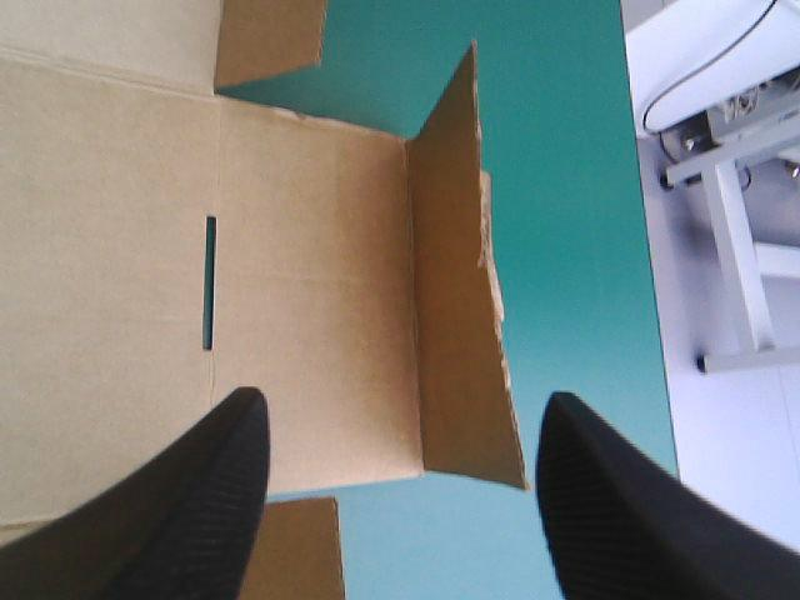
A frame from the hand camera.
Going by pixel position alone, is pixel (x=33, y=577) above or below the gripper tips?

Pixel (x=33, y=577) appears below the gripper tips in the 2D image.

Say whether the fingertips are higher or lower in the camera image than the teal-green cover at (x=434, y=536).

In the camera image, the fingertips appear higher than the teal-green cover at (x=434, y=536).

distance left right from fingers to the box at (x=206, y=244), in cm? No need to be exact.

8 centimeters to the left, roughly.

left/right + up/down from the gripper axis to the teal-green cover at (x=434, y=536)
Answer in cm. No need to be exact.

Move 1 centimeter to the right and 15 centimeters down.

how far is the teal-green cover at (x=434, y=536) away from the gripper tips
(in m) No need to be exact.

Looks like 0.19 meters.

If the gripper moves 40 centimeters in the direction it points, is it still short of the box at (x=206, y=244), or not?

nope

